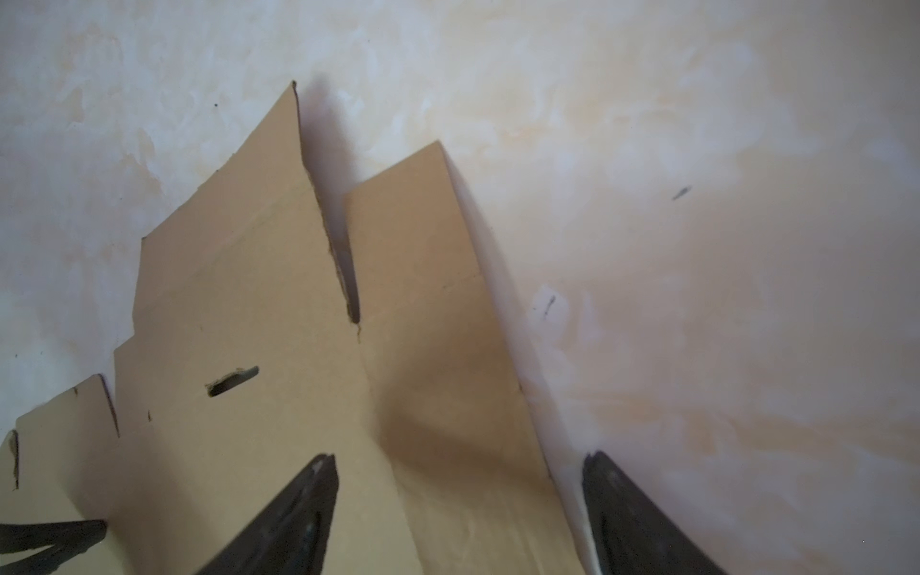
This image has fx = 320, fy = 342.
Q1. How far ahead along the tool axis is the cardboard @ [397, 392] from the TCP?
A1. 1.0 inches

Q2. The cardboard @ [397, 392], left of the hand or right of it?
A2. Left

